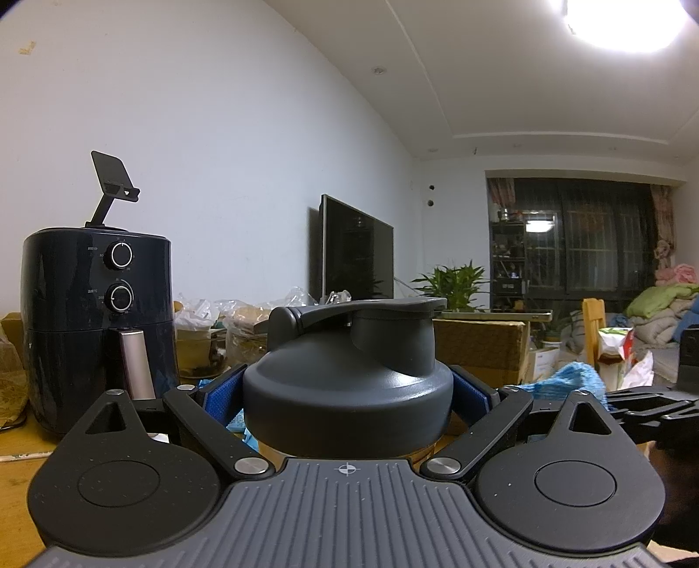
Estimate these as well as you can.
5 m: is pixel <502, 125> farther than that from the camera? Yes or no?
Answer:
no
Find a grey-lidded container and give the pixel.
Answer:
<349, 372>
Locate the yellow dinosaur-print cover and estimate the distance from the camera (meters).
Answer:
This image doesn't seem to have a yellow dinosaur-print cover in it.
For this image, determine the depth of pixel <137, 273>. Reply in plain English.
Answer:
The camera is 0.39 m from pixel <137, 273>.
